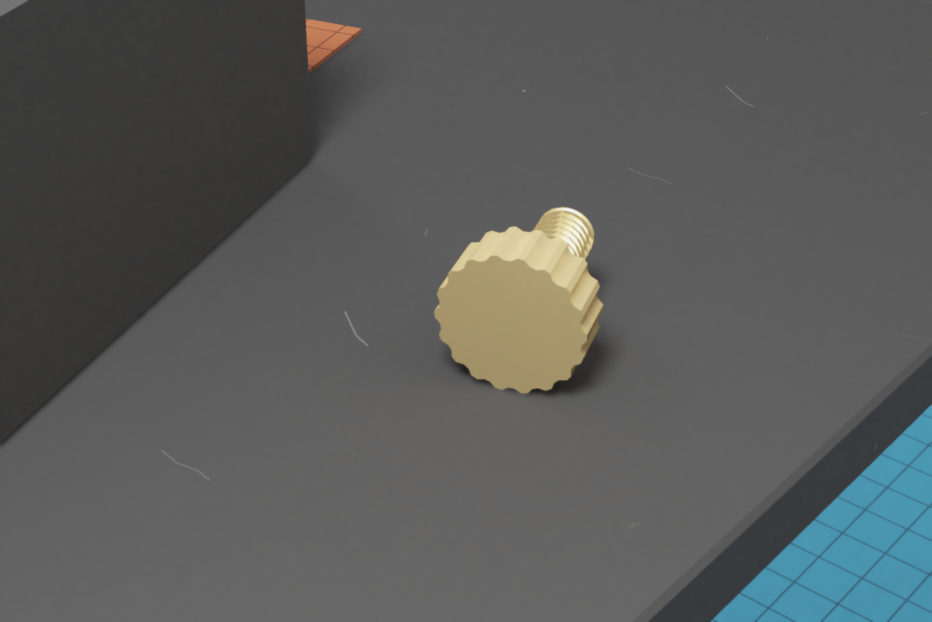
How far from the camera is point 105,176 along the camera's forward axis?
482 millimetres

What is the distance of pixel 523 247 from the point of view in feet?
1.523

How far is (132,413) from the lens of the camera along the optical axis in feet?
1.558

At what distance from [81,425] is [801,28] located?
40.6 cm

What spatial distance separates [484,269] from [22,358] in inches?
5.41

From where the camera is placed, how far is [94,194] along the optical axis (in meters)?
0.478

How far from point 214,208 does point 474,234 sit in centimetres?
9.2

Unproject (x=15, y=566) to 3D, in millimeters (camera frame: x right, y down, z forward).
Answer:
(-119, 67, 417)

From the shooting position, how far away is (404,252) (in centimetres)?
55.5

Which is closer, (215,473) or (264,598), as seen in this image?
(264,598)

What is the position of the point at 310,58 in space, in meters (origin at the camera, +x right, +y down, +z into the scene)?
(-0.068, -0.111, 0.692)

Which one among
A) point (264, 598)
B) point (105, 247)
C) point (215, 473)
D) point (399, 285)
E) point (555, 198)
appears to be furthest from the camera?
point (555, 198)

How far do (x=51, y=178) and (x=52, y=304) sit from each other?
3.9 cm

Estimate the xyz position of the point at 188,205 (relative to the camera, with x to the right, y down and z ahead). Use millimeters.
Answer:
(-93, -35, 532)

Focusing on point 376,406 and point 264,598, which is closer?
point 264,598

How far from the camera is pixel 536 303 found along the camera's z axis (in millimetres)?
464

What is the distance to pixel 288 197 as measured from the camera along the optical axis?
1.932ft

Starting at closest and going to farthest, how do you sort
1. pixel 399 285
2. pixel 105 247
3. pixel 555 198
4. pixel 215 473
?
pixel 215 473
pixel 105 247
pixel 399 285
pixel 555 198

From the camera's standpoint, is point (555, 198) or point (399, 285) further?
point (555, 198)

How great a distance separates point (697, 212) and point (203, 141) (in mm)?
181

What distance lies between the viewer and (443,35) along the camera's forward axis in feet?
2.359

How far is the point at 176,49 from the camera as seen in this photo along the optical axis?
1.654 feet

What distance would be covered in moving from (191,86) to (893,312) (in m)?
0.243
